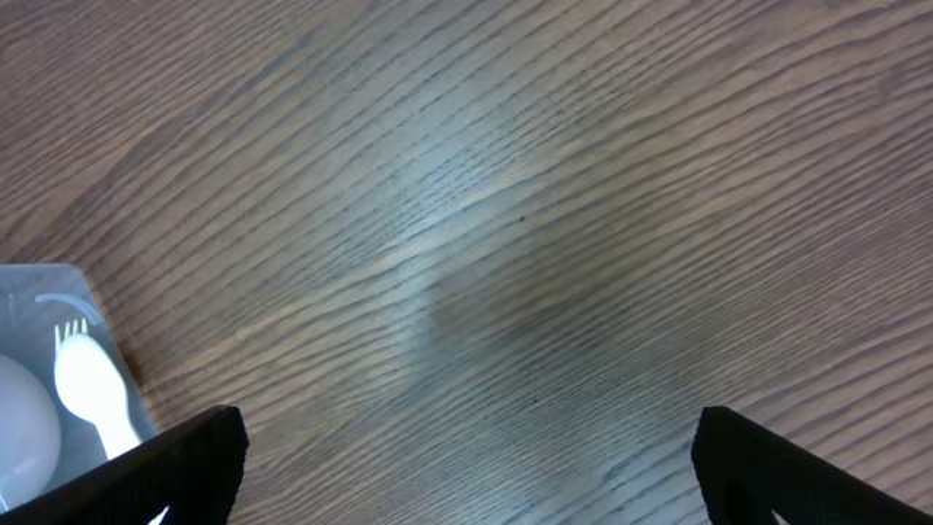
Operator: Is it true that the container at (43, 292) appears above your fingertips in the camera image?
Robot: Yes.
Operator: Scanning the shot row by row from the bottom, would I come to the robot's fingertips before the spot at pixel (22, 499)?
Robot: No.
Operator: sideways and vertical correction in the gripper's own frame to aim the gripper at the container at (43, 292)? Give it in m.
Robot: 0.241 m to the left, 0.057 m down.
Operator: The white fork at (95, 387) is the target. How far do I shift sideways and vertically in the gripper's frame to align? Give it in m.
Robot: 0.201 m to the left, 0.098 m down.
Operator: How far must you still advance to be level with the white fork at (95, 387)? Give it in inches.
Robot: 5.1 in.
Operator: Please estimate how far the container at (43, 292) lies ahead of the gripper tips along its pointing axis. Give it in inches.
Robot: 6.4 in.
